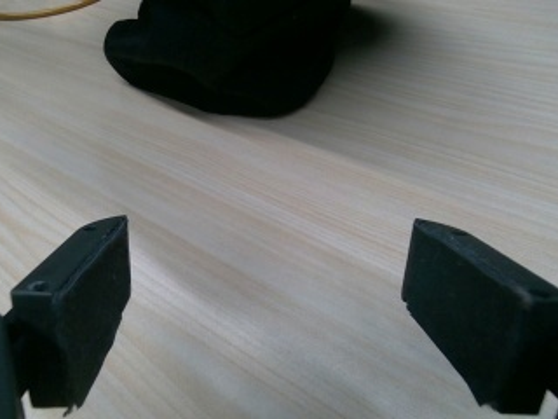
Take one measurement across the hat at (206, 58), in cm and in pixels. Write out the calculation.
Physical span ≈ 15.0 cm
Edges: (107, 58), (333, 58)
Span in pixels = 333 − 107 = 226 px
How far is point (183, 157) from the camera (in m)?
0.205
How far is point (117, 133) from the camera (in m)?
0.224
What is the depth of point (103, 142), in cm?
21.9
